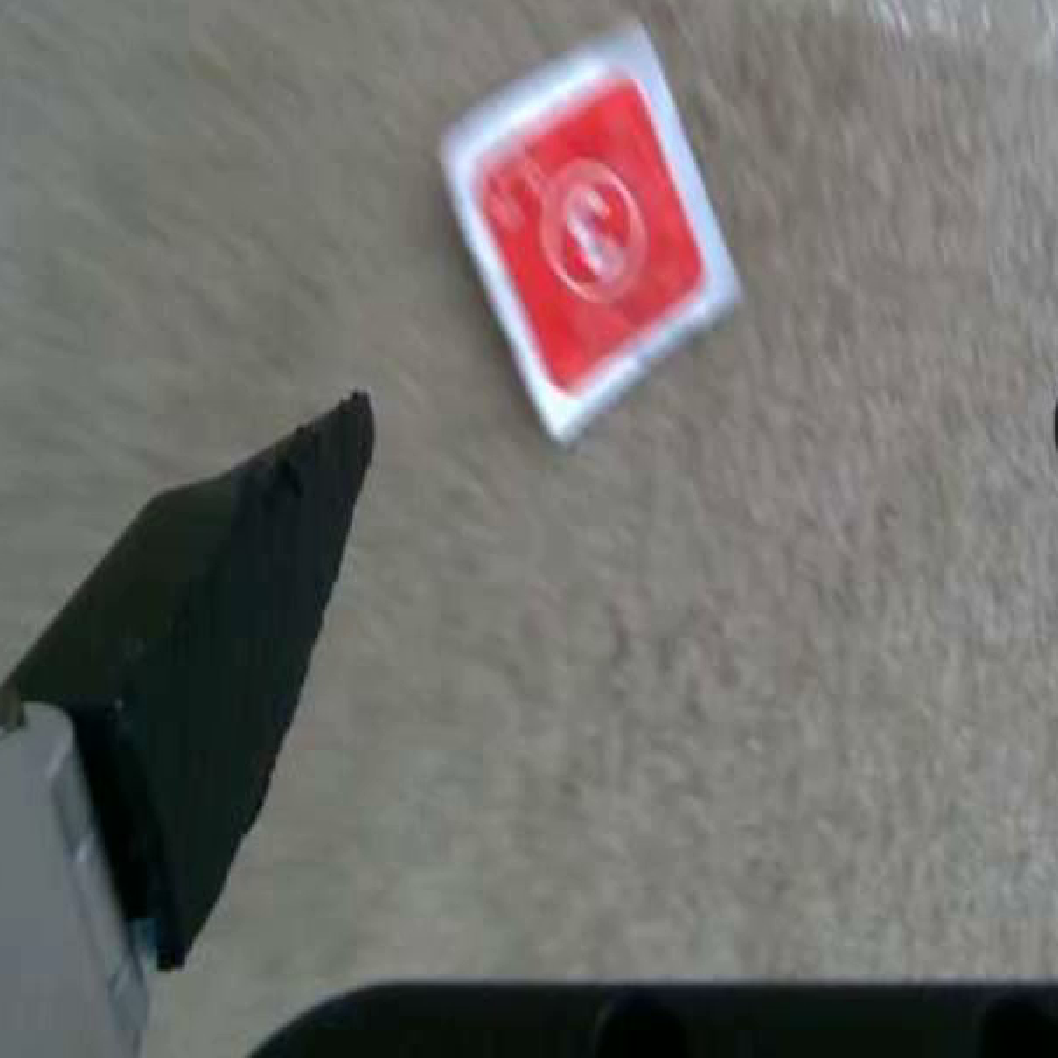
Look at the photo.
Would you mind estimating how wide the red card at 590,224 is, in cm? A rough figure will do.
4 cm
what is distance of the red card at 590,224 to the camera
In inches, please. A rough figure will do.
Maybe 8 in.
